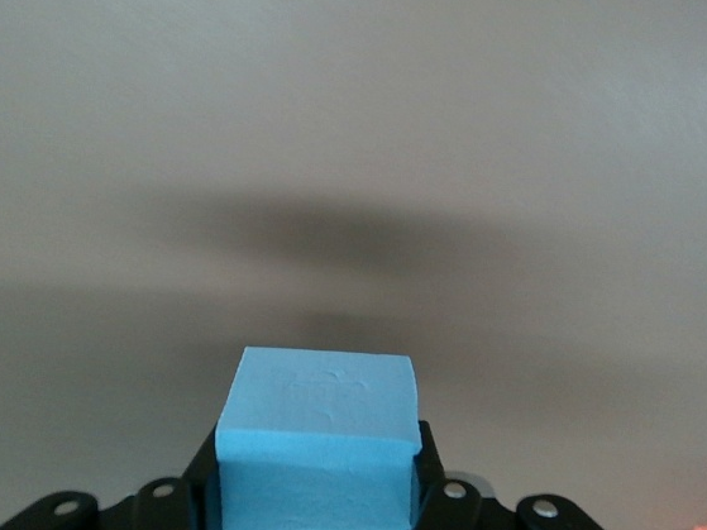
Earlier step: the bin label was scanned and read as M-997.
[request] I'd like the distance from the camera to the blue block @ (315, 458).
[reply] 131 millimetres
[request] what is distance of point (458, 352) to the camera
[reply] 298 millimetres
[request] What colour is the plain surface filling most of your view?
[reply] The surface is grey.
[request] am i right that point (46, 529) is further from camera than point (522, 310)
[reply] no
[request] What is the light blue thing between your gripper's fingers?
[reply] It is a block.
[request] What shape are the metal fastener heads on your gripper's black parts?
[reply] The fastener heads are round.
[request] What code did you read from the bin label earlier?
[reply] The bin label read M-997.
